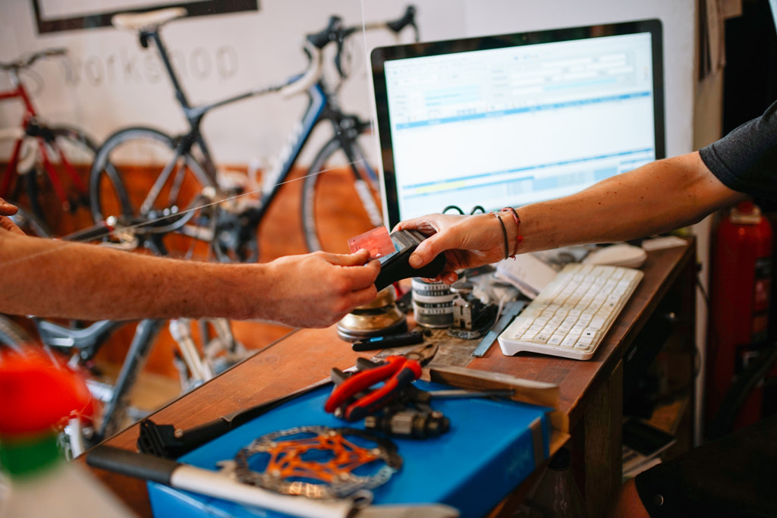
Prompt: I want to know how far the pliers at [375, 375] is from the camera. Answer in millimetres. Roughly is fine.
Response: 971 millimeters.

Prompt: Check whether the distance from the camera to the black object on desk at [389, 341] exceeds 600 millimeters.
Response: Yes.

Prompt: Tell me the distance from the viewpoint to the white keyboard at [572, 312]. Answer in millimetres. Roughly is fine.
Response: 1227 millimeters.

Prompt: How much more distant than the bicycle disc rotor at [319, 462] is the spot at [585, 353] (millimetres)? Roughly is fine.
Response: 234 millimeters.

Prompt: Tell me the distance between the spot at [596, 357] and the white keyboard at [572, 312]. Answer in millimetres. Roughly is fine.
Response: 121 millimeters.

